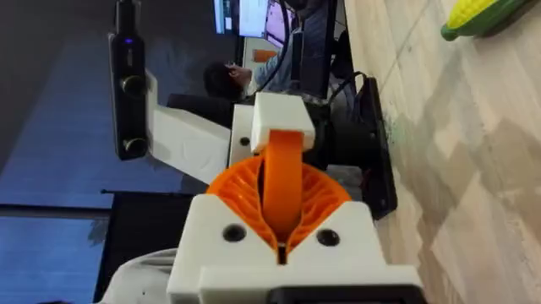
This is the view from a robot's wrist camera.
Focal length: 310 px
Give a pixel on the yellow-green corn, and its distance along the optical axis in inches.
Answer: 478,17, 8.5 inches
Pixel 305,224 and pixel 30,219: distance?
Answer: 94.1 inches
